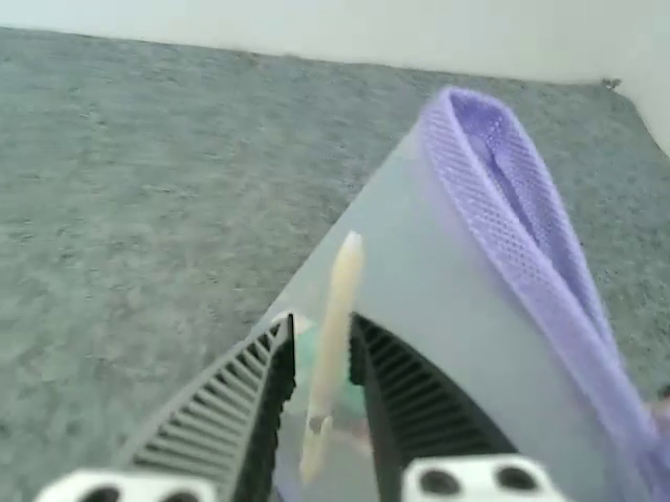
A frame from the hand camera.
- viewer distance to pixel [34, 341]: 0.25 meters.
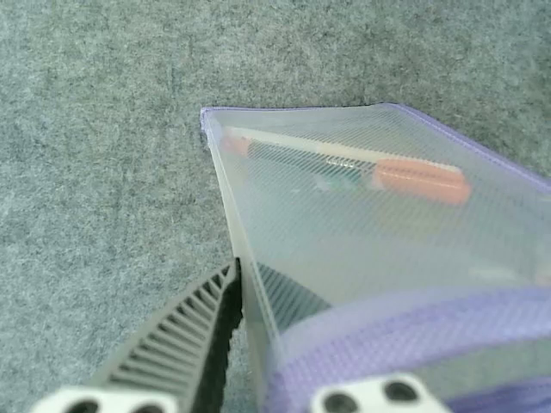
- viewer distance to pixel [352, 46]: 0.26 meters.
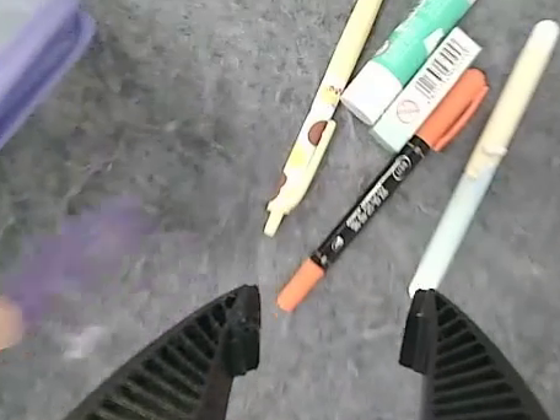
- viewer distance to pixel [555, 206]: 0.26 meters.
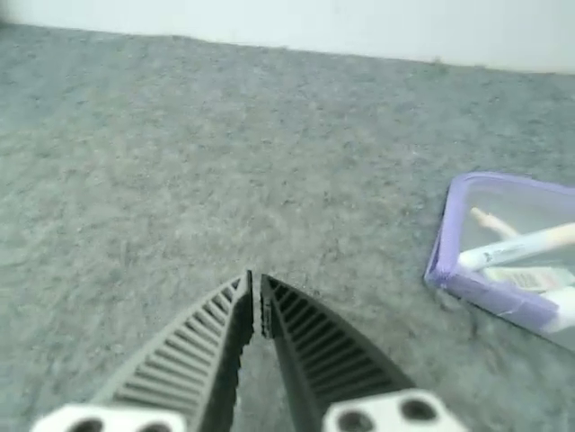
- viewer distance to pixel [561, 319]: 0.21 meters.
